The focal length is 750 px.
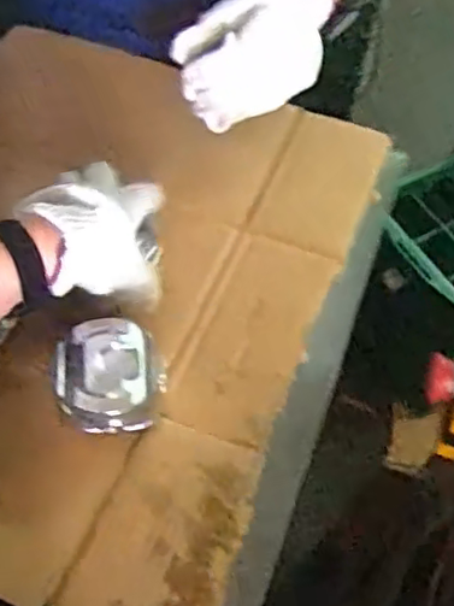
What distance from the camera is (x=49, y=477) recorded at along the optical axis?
599 millimetres

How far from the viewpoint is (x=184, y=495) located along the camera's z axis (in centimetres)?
56.2

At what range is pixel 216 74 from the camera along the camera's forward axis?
668 millimetres

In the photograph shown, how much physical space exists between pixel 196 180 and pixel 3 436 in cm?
37.1

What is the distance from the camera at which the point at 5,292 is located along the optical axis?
1.624 feet

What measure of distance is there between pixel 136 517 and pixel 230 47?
402 millimetres

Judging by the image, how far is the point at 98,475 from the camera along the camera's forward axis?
0.589m

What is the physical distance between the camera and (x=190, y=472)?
0.575 metres

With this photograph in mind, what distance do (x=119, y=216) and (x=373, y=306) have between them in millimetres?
953

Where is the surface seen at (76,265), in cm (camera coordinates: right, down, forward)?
(-10.9, -2.7, 54.1)

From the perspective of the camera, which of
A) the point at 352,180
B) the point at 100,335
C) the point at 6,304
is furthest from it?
the point at 352,180

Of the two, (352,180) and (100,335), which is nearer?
(100,335)

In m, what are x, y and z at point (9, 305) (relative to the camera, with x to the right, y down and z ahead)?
(-0.148, 0.002, 0.504)

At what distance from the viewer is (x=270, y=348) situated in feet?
2.064

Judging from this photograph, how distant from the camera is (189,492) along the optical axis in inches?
22.23

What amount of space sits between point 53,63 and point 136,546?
532 millimetres

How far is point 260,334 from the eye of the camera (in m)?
0.633

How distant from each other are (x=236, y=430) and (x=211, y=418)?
0.075ft

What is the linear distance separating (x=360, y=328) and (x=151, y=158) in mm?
728

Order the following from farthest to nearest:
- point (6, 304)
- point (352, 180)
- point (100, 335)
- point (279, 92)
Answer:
point (352, 180), point (279, 92), point (100, 335), point (6, 304)

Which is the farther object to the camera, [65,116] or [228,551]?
[65,116]

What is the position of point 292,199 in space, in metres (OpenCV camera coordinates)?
(0.070, -0.111, 0.820)

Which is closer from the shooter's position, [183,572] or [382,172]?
[183,572]
